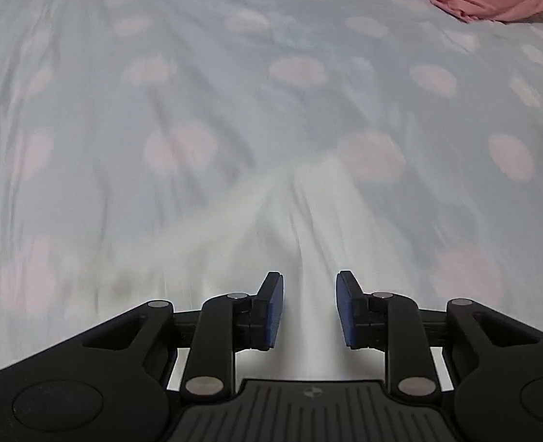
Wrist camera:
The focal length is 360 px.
1. Between the pale blue pink-dotted bedspread @ (213, 64) and the blurry white cloth garment @ (290, 219), what's the distance? (Unit: inches) Number only.
9.4
2. How far is it from the spot at pixel (62, 252) over to the spot at pixel (50, 214)? (Unit: inches) Number only.
1.8
3. By what amount is the spot at pixel (67, 263) deeper than the spot at pixel (398, 366)? (Unit: inches) Number only.
7.6
4. Distance from camera to the blurry white cloth garment @ (290, 219): does it exceed 7 in? True or false?
true
5. What's the camera's distance to the pale blue pink-dotted bedspread @ (213, 64)? (Unit: inches) Number only.
16.2
6. From where the camera is, is the spot at pixel (485, 8) the more distant one compared to the spot at pixel (50, 214)? True or false?
true
